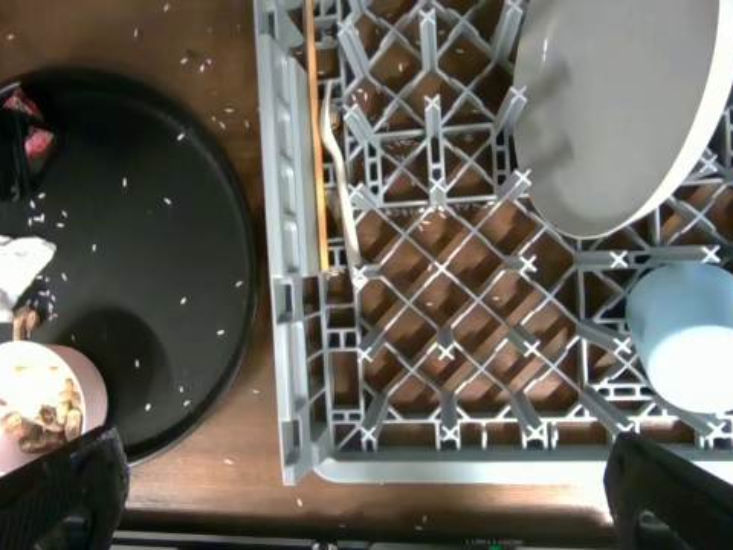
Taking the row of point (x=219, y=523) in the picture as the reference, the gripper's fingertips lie above it.
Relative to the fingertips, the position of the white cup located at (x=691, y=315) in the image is higher.
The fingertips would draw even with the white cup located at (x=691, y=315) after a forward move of 18.5 centimetres.
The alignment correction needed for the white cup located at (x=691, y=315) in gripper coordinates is 19.6 centimetres to the right and 7.2 centimetres down.
